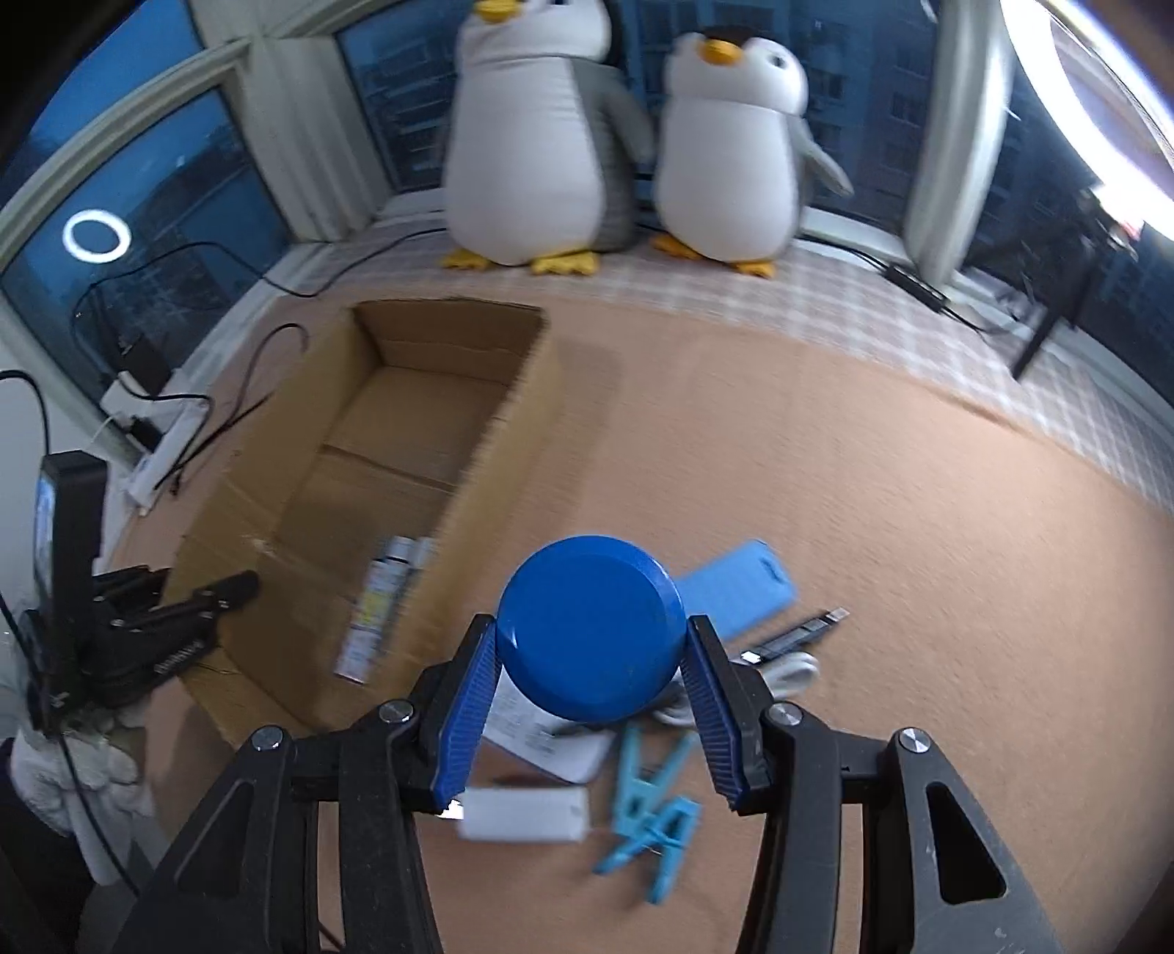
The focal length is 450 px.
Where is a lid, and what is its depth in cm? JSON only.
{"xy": [588, 617], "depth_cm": 11.4}
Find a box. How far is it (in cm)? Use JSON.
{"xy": [413, 419], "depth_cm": 28.2}
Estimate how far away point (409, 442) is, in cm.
27.3
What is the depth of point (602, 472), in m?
0.25
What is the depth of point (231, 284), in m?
0.40
